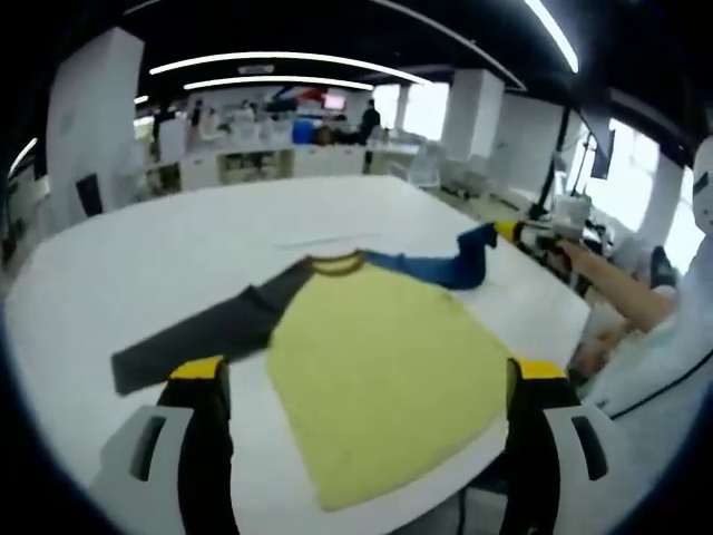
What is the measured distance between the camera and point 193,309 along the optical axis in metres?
0.335

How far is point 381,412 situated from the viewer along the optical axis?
25.4 cm

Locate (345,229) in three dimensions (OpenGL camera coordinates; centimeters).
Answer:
(-5.7, 8.9, -66.2)

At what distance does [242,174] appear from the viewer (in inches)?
144.11

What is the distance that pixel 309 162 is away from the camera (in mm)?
2233

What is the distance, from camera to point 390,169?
2.384m

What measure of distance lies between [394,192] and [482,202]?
3.917m

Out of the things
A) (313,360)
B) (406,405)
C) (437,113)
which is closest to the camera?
(406,405)

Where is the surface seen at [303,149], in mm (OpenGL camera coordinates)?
(-629, 1110, -2140)

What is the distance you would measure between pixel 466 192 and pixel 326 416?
3.725 meters

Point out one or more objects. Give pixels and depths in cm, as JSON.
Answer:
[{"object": "dark grey sleeve", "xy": [189, 340], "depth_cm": 28.1}, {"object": "blue sleeve", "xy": [440, 268], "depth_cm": 54.8}, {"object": "white table", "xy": [167, 245], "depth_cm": 47.3}, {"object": "T-shirt", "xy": [373, 357], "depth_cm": 32.8}]

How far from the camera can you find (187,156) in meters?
1.626

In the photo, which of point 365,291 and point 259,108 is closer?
point 365,291

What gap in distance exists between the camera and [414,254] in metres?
0.591

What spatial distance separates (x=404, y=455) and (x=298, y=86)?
8.054 m

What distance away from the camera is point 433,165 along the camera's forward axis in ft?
7.889

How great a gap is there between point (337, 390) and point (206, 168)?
91.63 inches

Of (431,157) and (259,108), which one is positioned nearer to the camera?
(431,157)
